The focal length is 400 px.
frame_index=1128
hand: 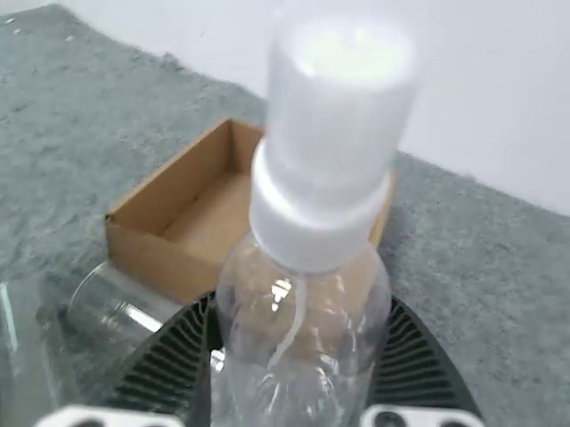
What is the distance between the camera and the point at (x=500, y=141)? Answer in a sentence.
Seen from the camera, the point at (x=500, y=141) lies at a depth of 396 mm.
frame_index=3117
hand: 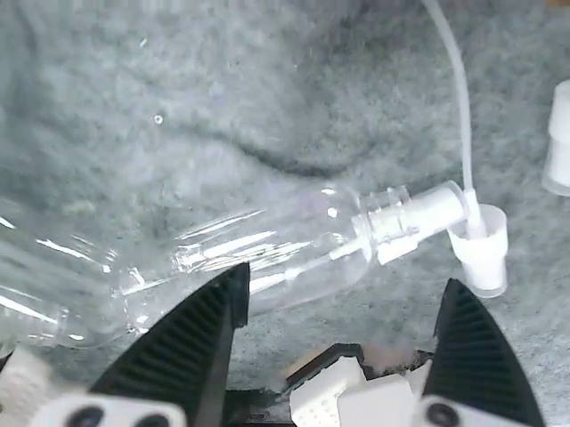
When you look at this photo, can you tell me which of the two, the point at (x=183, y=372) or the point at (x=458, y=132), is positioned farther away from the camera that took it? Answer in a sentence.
Between the point at (x=183, y=372) and the point at (x=458, y=132), the one lying at greater depth is the point at (x=458, y=132).
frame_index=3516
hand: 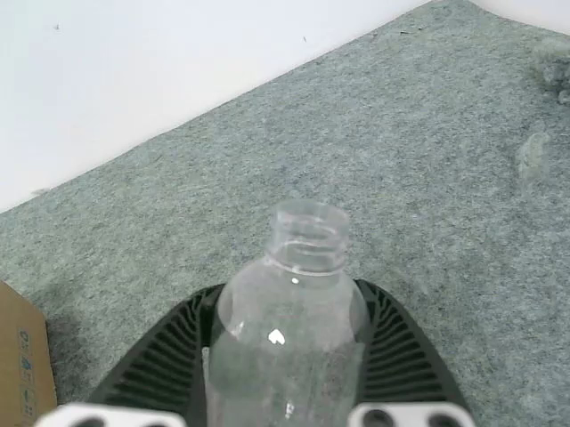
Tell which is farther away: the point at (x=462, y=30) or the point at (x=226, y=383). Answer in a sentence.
Seen from the camera, of the point at (x=462, y=30) and the point at (x=226, y=383) the further one is the point at (x=462, y=30).
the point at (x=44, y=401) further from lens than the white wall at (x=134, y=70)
no
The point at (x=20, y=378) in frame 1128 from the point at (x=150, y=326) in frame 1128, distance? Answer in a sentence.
Measured in 3D, the distance from the point at (x=20, y=378) in frame 1128 to the point at (x=150, y=326) in frame 1128 is 68 mm.
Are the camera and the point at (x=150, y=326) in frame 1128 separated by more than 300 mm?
no
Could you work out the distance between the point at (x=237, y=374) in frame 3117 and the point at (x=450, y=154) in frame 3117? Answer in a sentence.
From the point at (x=237, y=374) in frame 3117 to the point at (x=450, y=154) in frame 3117 it is 186 mm.
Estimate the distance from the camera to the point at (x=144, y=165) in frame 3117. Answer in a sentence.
The point at (x=144, y=165) in frame 3117 has a depth from the camera of 163 mm.
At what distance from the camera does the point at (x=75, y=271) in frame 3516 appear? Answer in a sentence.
The point at (x=75, y=271) in frame 3516 sits 284 mm from the camera.
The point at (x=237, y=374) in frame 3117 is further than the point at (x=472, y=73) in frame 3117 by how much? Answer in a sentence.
Subtracting the depth of the point at (x=472, y=73) in frame 3117 from that of the point at (x=237, y=374) in frame 3117 gives 116 mm.
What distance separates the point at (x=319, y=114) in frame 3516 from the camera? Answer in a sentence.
Looking through the camera, the point at (x=319, y=114) in frame 3516 is about 331 mm away.
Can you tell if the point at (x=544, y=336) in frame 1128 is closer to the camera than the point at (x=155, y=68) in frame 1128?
yes
